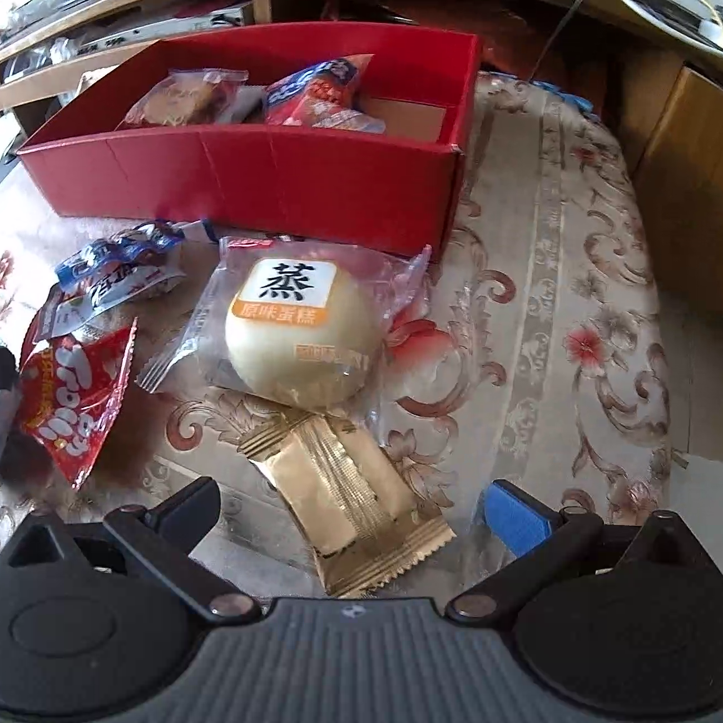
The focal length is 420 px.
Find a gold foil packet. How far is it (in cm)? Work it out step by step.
Position in the image: (369, 528)
Opposite edges: (295, 521), (390, 462)
Size in the image = √((390 - 295)² + (521 - 462)²) = 112 px
True size ≈ 4.1 cm
Depth = focal length · true size / size in the image = 420 · 4.1 / 112 = 15.4 cm
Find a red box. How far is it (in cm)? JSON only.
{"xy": [387, 192], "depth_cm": 16.4}
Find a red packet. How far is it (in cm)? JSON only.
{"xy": [72, 382], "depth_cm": 15.8}
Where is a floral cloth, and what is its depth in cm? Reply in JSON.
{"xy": [529, 367], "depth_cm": 17.4}
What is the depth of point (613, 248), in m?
0.200
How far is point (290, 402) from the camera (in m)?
0.160
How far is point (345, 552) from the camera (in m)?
0.140
